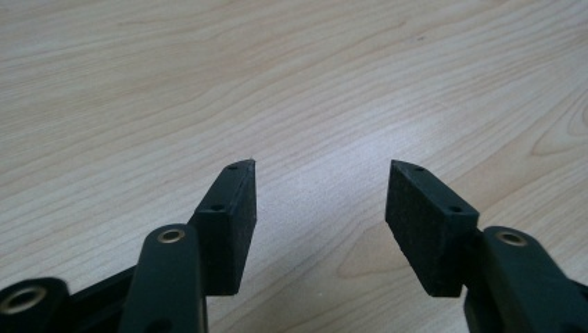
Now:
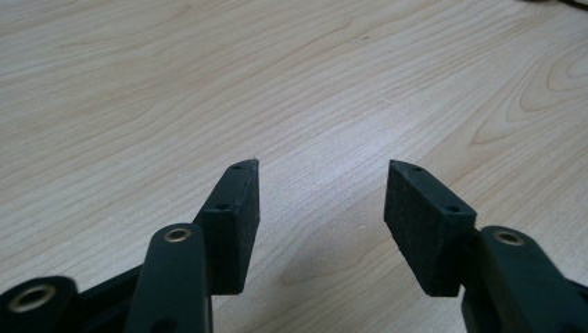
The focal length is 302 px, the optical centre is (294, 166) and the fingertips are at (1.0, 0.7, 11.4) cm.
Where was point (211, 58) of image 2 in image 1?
[265, 47]
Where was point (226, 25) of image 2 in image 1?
[280, 15]
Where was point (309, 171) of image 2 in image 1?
[365, 167]
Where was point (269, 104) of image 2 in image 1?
[324, 97]
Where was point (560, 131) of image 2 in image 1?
out of view
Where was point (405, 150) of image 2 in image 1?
[461, 155]
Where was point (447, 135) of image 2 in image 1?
[505, 143]
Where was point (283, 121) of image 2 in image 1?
[339, 115]
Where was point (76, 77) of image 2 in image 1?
[134, 55]
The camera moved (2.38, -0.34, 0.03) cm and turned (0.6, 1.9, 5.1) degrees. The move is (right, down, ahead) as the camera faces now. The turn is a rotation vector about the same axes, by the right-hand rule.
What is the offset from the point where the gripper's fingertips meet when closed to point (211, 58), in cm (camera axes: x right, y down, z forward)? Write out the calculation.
In image 1: (265, 47)
Lens distortion: small
Without the rotation = (265, 47) rotated by (-0.6, -1.9, -5.1) degrees = (245, 54)
Disparity in x = 245 - 211 = 34 px
Pixels from centre = 245 - 294 = -49 px
Depth = (focal length × move right - pixels from centre × move ahead) / disparity = (302 × 2.38 - (-49) × 0.03) / 34 = (718.76 - (-1.47)) / 34 = 720.23 / 34 = 21.2 cm
Right of the camera = (x - centre x) × depth / focal length = (211 - 294) × 21.2 / 302 = -5.8 cm
Down from the camera = (y - centre y) × depth / focal length = (58 - 166) × 21.2 / 302 = -7.6 cm
From the fingertips = (right, down, depth) - fingertips = (-5.8, -7.6, 21.2) - (1.0, 0.7, 11.4) = (-6.8, -8.3, 9.8) cm
Between the fingers? no
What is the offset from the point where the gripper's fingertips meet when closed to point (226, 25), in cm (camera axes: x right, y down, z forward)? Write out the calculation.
In image 1: (280, 15)
Lens distortion: small
Without the rotation = (280, 15) rotated by (-0.6, -1.9, -5.1) degrees = (257, 21)
Disparity in x = 257 - 226 = 31 px
Pixels from centre = 257 - 294 = -37 px
Depth = (focal length × move right - pixels from centre × move ahead) / disparity = (302 × 2.38 - (-37) × 0.03) / 31 = (718.76 - (-1.11)) / 31 = 719.87 / 31 = 23.2 cm
Right of the camera = (x - centre x) × depth / focal length = (226 - 294) × 23.2 / 302 = -5.2 cm
Down from the camera = (y - centre y) × depth / focal length = (25 - 166) × 23.2 / 302 = -10.8 cm
From the fingertips = (right, down, depth) - fingertips = (-5.2, -10.8, 23.2) - (1.0, 0.7, 11.4) = (-6.2, -11.5, 11.8) cm
Between the fingers? no
